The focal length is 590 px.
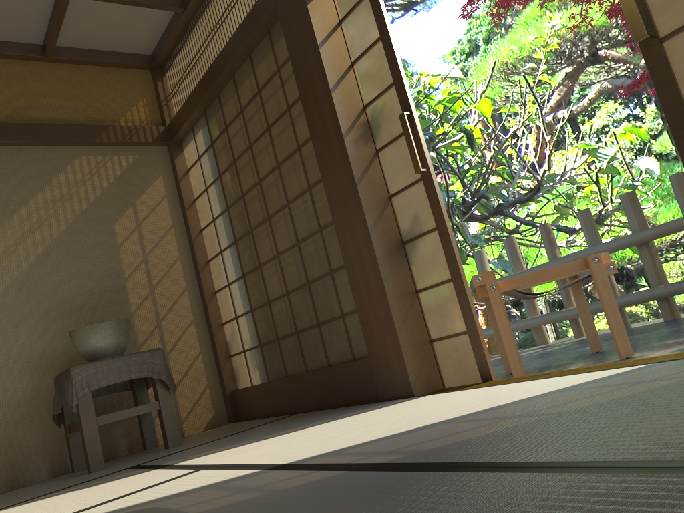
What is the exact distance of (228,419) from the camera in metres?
4.39

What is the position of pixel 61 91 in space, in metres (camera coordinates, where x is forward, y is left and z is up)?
(4.39, 2.08, 1.22)

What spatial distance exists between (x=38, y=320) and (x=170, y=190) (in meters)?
1.38

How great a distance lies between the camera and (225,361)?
4.43 metres

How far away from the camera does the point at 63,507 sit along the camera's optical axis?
211cm

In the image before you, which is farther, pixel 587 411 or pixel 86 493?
pixel 86 493

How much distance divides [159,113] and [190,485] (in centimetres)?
364

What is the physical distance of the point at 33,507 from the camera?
2324mm

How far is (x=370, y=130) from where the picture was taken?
3073 millimetres

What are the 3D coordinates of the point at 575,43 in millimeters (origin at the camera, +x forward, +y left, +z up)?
(8093, -3190, 2907)

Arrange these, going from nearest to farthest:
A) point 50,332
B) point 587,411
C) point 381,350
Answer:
1. point 587,411
2. point 381,350
3. point 50,332

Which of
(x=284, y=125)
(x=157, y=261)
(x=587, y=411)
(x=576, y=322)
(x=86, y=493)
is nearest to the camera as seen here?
(x=587, y=411)

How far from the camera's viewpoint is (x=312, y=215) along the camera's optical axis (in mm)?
3390

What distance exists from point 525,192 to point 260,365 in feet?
18.4

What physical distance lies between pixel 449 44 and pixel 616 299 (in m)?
5.59

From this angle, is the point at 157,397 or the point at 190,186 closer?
the point at 157,397

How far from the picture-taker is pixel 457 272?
2.70m

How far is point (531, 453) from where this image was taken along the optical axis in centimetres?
110

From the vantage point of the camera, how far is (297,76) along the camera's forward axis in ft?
10.5

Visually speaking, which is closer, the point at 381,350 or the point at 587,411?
the point at 587,411

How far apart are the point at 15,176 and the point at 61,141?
394mm

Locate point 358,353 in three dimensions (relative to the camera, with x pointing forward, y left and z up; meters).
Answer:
(3.19, -0.09, -0.52)

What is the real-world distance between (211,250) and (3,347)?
1.52 metres
